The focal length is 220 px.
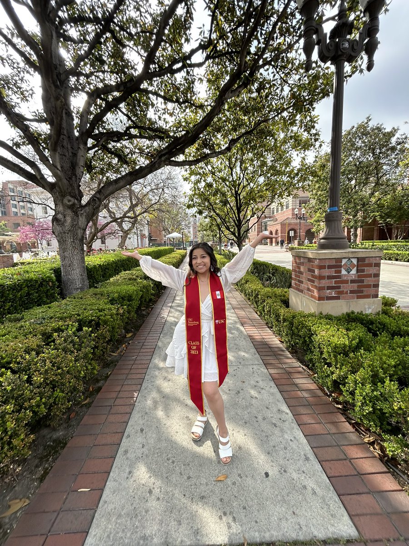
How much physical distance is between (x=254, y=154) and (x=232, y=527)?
27.3ft

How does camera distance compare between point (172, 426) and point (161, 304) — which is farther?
point (161, 304)

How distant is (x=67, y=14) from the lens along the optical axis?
12.5ft

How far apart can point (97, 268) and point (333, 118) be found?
6.51m

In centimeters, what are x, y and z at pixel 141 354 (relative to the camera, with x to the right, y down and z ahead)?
(-103, 133, 359)

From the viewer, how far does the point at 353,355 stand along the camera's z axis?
2.20 meters

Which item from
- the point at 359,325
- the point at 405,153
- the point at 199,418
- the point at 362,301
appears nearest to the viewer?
the point at 199,418

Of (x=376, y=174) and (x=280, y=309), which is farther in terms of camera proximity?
(x=376, y=174)

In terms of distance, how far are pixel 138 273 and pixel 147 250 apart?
779cm

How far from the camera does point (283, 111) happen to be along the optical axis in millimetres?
5348

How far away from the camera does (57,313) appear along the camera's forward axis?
2889 millimetres

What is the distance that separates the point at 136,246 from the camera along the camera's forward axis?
115ft

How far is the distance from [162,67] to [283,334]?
594 centimetres

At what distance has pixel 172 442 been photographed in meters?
1.99

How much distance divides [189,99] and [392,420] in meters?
6.75

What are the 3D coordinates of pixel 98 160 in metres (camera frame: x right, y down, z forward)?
(-3.22, -3.42, 6.70)

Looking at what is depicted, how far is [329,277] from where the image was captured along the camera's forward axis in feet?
10.4

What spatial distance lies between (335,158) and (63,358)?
424cm

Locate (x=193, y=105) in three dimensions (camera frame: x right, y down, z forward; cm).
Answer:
(-26, -408, 536)

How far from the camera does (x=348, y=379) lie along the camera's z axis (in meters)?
2.07

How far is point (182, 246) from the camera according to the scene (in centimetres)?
5300

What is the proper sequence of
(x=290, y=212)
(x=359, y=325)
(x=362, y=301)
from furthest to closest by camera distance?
(x=290, y=212) > (x=362, y=301) > (x=359, y=325)

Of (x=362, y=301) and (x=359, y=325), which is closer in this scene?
(x=359, y=325)
